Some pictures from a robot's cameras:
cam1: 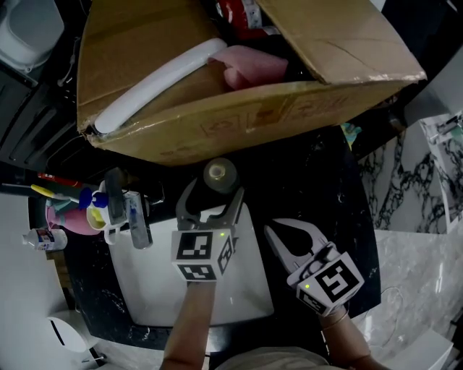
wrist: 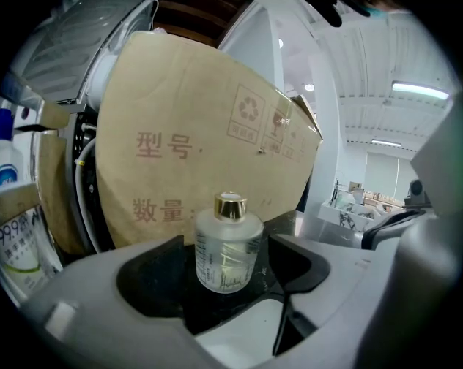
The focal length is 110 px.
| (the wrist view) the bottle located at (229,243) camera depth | 7.4 centimetres |
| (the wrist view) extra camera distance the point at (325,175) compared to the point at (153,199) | 84.3 centimetres |
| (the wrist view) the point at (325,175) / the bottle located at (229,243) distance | 132.5 centimetres |
